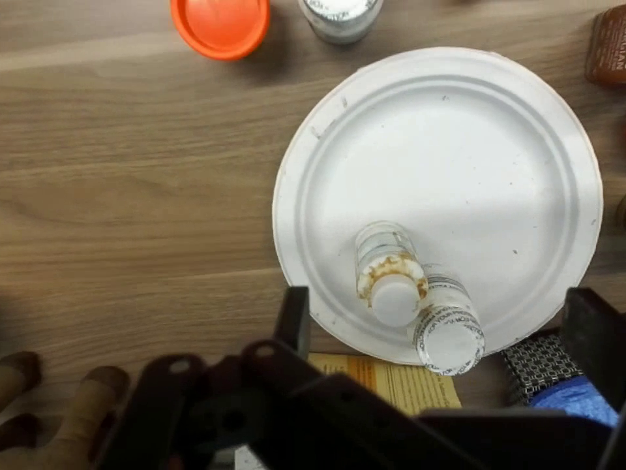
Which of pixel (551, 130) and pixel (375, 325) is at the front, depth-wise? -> pixel (551, 130)
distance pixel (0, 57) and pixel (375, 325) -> 12.1 in
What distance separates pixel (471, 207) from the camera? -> 12.9 in
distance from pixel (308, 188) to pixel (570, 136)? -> 6.7 in
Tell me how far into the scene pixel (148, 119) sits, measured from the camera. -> 12.9 in
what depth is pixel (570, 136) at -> 11.4 in
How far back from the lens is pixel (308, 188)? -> 12.7 in
